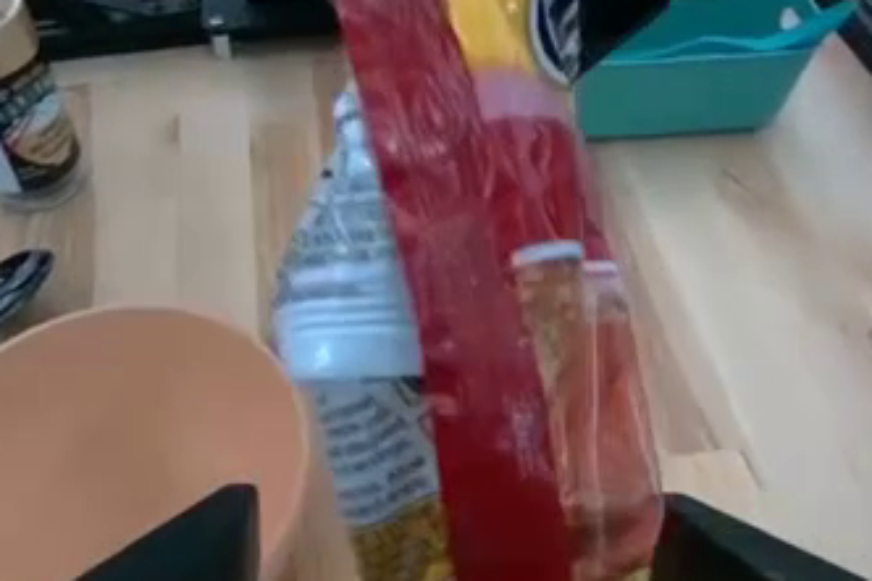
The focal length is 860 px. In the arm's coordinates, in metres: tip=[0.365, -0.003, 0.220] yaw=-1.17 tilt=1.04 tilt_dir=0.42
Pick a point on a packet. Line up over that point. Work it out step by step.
Packet: at (484, 353)
Going straight down, the gripper lands at: (457, 524)
Offset right in the picture ≈ 0.002 m
Offset up in the picture ≈ 0.004 m
Picture right, in the arm's axes = (cos(yaw), sin(yaw)) = (cos(-1.17), sin(-1.17)) = (0.390, -0.921)
Picture up, in the arm's axes = (-sin(yaw), cos(yaw)) = (0.921, 0.390)
Move = offset right × picture right + offset up × picture up = 0.002 × (0.390, -0.921) + 0.004 × (0.921, 0.390) = (0.004, 0.000) m
New position = tip + move = (0.365, -0.003) + (0.004, 0.000) = (0.369, -0.003) m
Distance to move = √(0.004² + 0.000²) = 0.004 m
Lined up before moving (within 0.02 m)? 0.004 < 0.02, so yes
